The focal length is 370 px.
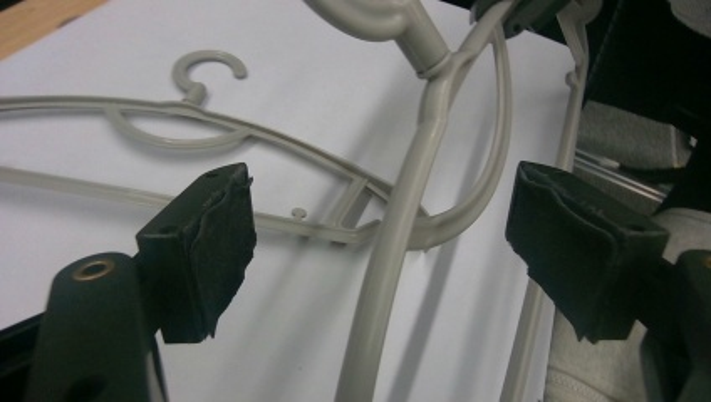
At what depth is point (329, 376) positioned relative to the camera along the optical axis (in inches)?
8.45

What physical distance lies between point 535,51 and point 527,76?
52 mm

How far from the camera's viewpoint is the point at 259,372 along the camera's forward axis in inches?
8.32

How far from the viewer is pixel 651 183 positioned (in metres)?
1.20

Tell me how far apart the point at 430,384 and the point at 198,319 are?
0.18 metres

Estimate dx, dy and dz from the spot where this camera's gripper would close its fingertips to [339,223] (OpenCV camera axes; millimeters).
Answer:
(-21, 14, 144)

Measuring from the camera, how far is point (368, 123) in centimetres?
33.0

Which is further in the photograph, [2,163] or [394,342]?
[2,163]

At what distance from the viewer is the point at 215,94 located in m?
0.33

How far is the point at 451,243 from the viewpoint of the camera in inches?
10.70

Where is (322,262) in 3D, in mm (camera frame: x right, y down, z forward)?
(-23, 42, 253)

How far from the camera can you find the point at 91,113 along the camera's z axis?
301mm

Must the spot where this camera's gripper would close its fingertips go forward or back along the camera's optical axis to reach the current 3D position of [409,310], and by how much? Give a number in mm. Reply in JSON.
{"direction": "forward", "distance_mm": 130}

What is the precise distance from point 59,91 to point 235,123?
0.516 feet

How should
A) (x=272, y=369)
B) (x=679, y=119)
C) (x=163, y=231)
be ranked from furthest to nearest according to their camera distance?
1. (x=679, y=119)
2. (x=272, y=369)
3. (x=163, y=231)

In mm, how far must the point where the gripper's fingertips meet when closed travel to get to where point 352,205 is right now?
159

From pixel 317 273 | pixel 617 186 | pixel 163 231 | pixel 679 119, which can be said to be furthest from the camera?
pixel 617 186

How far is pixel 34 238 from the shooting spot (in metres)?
0.24

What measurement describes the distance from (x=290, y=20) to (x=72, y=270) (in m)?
0.40

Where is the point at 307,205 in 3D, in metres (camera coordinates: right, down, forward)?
(-0.036, 0.003, 0.276)

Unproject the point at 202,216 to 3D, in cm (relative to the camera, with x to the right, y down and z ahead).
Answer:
(-3.3, 0.3, 7.8)

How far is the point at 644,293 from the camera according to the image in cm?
7.3

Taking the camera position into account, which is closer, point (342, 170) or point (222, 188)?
point (222, 188)

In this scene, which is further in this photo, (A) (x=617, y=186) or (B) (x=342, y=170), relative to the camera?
(A) (x=617, y=186)

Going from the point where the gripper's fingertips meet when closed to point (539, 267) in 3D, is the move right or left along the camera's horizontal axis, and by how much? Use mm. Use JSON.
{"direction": "right", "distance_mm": 37}

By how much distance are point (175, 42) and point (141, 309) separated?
37.7cm

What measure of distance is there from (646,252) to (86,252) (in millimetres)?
288
